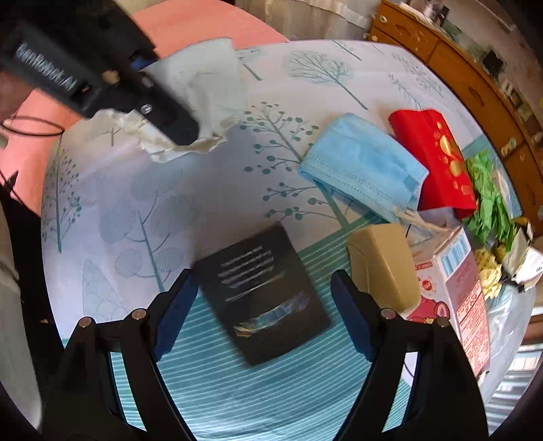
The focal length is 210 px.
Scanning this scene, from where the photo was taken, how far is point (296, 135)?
156 millimetres

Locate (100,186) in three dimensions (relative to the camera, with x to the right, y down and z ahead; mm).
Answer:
(-141, -24, 136)

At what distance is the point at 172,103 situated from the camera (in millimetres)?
87

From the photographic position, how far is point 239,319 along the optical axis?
0.104 metres

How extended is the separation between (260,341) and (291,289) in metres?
0.035

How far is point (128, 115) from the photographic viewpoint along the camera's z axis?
82 millimetres

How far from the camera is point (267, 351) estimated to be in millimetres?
99

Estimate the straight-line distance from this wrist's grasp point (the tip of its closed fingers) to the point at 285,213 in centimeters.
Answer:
3.9

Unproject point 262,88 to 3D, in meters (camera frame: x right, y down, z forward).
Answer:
(-0.003, -0.121, 0.175)

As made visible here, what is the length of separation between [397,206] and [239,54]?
0.780ft

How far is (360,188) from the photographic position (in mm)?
128

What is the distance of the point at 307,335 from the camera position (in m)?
0.103

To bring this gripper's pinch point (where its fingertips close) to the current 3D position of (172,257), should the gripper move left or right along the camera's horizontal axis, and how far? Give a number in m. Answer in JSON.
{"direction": "left", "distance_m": 0.061}

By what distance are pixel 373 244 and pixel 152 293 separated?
135 millimetres

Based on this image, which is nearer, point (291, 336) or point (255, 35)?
point (291, 336)

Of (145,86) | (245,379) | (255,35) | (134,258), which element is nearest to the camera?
(145,86)

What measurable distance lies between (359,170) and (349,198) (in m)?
0.021

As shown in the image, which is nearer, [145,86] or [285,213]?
[145,86]

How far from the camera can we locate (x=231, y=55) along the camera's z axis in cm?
8.6

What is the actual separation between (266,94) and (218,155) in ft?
0.264

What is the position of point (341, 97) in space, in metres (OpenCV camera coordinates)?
(0.076, -0.118, 0.176)

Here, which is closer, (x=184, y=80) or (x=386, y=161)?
(x=184, y=80)

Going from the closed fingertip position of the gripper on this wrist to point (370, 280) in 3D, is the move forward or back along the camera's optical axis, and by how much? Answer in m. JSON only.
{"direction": "back", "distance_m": 0.031}

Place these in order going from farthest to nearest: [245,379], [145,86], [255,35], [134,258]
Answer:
1. [255,35]
2. [134,258]
3. [245,379]
4. [145,86]

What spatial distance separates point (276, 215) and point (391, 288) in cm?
8.2

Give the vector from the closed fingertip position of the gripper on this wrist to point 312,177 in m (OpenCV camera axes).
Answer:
(0.031, -0.062, 0.012)

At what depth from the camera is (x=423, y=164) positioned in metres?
0.121
